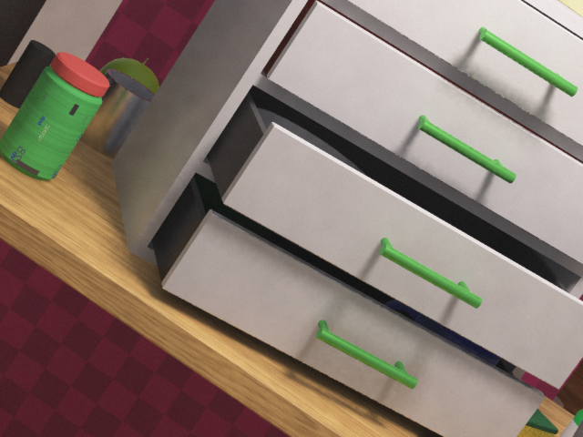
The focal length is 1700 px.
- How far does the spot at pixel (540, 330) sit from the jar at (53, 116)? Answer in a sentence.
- The spot at pixel (540, 330) lies at a distance from the jar at (53, 116) of about 1.7 feet.
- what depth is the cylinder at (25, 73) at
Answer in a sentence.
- From the lens, the cylinder at (25, 73) is about 6.0 feet away.
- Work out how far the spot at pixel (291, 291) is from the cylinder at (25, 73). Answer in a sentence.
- The actual distance between the spot at pixel (291, 291) and the cylinder at (25, 73) is close to 1.4 feet.
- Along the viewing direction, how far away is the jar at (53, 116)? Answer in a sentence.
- The jar at (53, 116) lies at roughly 5.3 feet from the camera.
